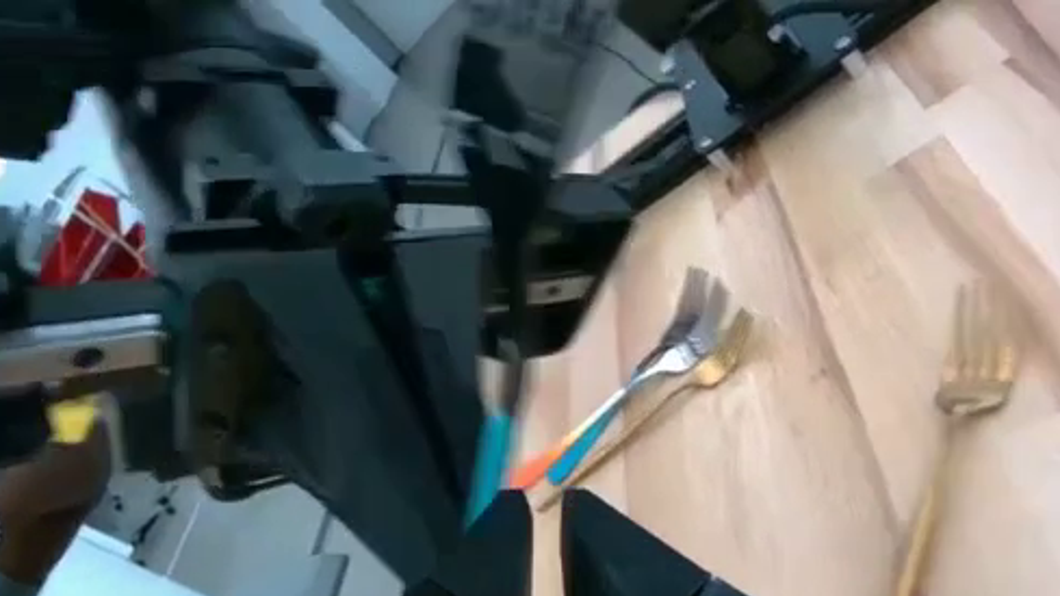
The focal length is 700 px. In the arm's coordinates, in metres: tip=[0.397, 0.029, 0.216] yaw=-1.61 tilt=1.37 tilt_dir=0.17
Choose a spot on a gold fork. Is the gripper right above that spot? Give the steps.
Gold fork: pixel (980, 358)
Spot straight below the gripper: below the picture
Offset right in the picture ≈ 0.084 m
Offset up in the picture ≈ 0.177 m
Picture right, in the arm's axes = (cos(yaw), sin(yaw)) = (cos(-1.61), sin(-1.61)) = (-0.039, -0.999)
Picture up, in the arm's axes = (-sin(yaw), cos(yaw)) = (0.999, -0.039)
Move = offset right * picture right + offset up * picture up = 0.084 * (-0.039, -0.999) + 0.177 * (0.999, -0.039) = (0.174, -0.091) m
Target = tip + move = (0.397, 0.029) + (0.174, -0.091) = (0.571, -0.062) m
Distance to move = sqrt(0.174^2 + (-0.091)^2) = 0.196 m
Lined up (within 0.02 m)? 0.196 >= 0.02, so no
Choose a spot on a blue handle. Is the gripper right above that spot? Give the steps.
Blue handle: pixel (495, 441)
Spot straight below the gripper: below the picture
Offset right in the picture ≈ -0.012 m
Offset up in the picture ≈ 0.028 m
Picture right, in the arm's axes = (cos(yaw), sin(yaw)) = (cos(-1.61), sin(-1.61)) = (-0.039, -0.999)
Picture up, in the arm's axes = (-sin(yaw), cos(yaw)) = (0.999, -0.039)
Move = offset right * picture right + offset up * picture up = -0.012 * (-0.039, -0.999) + 0.028 * (0.999, -0.039) = (0.028, 0.011) m
Target = tip + move = (0.397, 0.029) + (0.028, 0.011) = (0.425, 0.040) m
Distance to move = sqrt(0.028^2 + 0.011^2) = 0.030 m
Lined up (within 0.02 m)? 0.030 >= 0.02, so no
